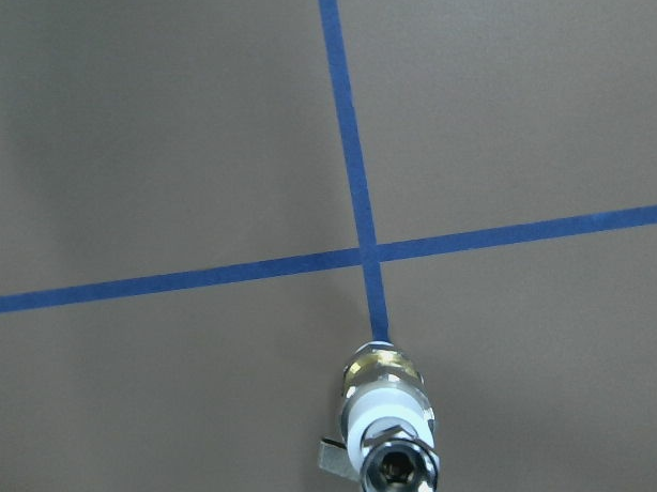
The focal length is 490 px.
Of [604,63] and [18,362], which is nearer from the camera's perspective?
[604,63]

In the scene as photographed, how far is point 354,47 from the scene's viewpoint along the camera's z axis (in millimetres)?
268

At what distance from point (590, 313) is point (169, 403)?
0.244 metres

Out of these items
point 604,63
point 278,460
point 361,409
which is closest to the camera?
point 361,409

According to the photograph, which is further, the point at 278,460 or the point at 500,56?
the point at 278,460

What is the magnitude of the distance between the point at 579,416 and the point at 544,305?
0.066 metres

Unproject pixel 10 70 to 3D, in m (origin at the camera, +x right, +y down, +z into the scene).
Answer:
(-0.182, -0.101, 0.279)

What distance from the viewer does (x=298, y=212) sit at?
277 mm

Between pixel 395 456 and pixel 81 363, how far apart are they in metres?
0.203

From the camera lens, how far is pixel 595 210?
0.268 m

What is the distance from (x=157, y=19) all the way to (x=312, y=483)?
0.279 meters

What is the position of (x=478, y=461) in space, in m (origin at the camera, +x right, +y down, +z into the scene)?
(0.085, 0.123, 0.282)

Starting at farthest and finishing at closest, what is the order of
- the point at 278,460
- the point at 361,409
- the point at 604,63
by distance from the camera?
the point at 278,460, the point at 604,63, the point at 361,409

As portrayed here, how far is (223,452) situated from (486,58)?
26.8cm

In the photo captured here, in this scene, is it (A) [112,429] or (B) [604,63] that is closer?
(B) [604,63]

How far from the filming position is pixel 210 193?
27.9 centimetres

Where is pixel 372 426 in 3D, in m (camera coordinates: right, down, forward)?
(0.017, 0.069, 0.191)

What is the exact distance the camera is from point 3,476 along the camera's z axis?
0.299m

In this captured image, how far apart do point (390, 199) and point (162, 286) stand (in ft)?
0.458

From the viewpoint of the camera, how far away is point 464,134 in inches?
10.56

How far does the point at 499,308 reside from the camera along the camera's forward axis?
0.274m

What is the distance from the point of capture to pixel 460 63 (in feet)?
0.871

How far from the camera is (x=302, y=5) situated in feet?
0.878
